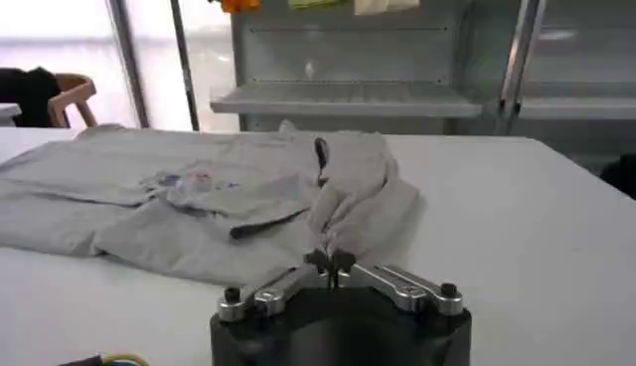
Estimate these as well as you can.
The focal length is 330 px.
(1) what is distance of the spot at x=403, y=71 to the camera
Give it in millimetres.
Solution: 1370 millimetres.
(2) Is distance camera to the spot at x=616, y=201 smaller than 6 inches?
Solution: No.
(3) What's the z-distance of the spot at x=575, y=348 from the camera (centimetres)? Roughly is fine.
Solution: 20 centimetres.
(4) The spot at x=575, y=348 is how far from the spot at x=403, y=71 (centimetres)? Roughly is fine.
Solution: 133 centimetres.
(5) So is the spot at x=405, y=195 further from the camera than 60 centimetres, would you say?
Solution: No.
